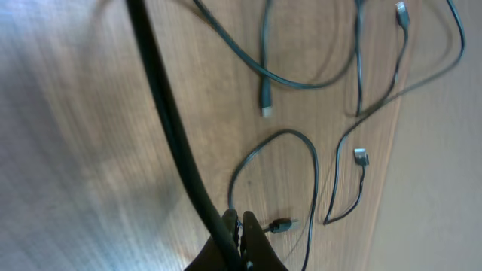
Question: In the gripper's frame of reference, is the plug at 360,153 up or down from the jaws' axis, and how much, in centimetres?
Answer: Move the gripper 8.6 cm down.

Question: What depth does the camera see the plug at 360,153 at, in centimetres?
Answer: Maybe 31.3 cm.

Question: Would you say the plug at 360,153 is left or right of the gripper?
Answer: right

